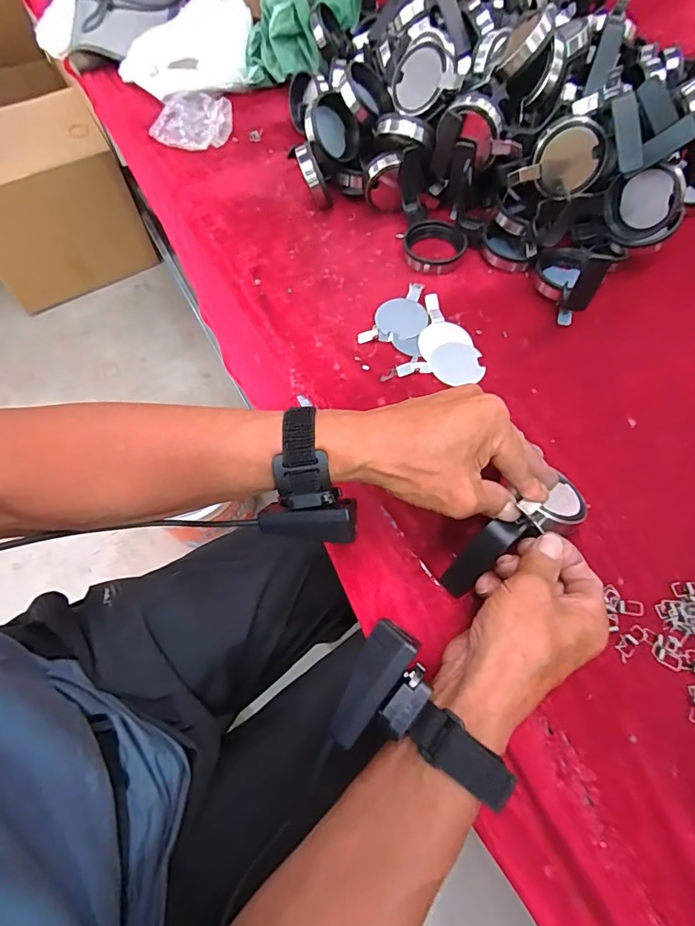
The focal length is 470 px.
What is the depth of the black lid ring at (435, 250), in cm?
55.0
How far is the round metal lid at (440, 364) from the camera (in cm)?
47.1
